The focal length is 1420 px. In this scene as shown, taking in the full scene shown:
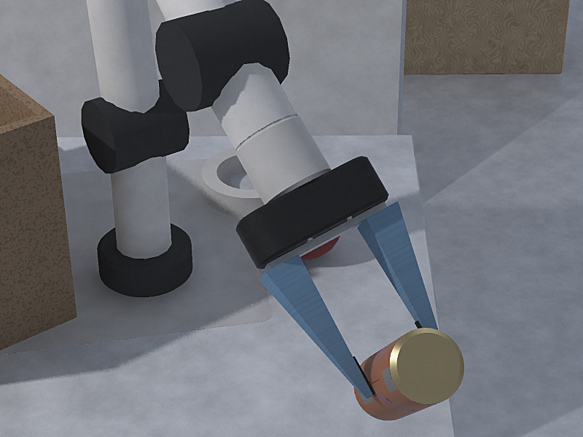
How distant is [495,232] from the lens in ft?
10.326

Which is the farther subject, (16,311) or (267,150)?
(16,311)

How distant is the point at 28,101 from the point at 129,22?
114 mm

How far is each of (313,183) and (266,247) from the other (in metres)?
0.059

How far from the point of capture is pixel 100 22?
1.257 metres

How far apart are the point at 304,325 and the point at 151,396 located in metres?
0.272

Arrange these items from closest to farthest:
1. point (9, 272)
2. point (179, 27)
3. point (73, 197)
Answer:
1. point (179, 27)
2. point (9, 272)
3. point (73, 197)

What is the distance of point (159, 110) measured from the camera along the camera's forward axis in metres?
1.301

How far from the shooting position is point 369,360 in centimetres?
106.9

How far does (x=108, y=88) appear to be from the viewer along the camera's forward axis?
4.220 ft

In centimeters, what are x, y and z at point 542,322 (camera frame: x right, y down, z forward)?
(50.7, 21.0, 287.5)

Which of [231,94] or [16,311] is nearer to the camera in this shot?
[231,94]

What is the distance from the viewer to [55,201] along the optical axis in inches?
50.31

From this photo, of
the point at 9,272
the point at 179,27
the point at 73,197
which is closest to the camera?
the point at 179,27

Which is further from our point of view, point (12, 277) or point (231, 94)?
point (12, 277)

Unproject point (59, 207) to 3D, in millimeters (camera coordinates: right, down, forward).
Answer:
(-209, -10, 1284)

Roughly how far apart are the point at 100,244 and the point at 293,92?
2.183 feet

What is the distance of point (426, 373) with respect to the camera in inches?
38.46

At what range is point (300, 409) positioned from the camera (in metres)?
1.243

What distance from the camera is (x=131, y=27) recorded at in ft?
4.125

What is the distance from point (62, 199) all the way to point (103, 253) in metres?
0.116

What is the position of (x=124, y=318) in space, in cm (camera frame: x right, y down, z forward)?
(-15.8, 9.5, 135.4)

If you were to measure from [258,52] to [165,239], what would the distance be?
0.369 metres
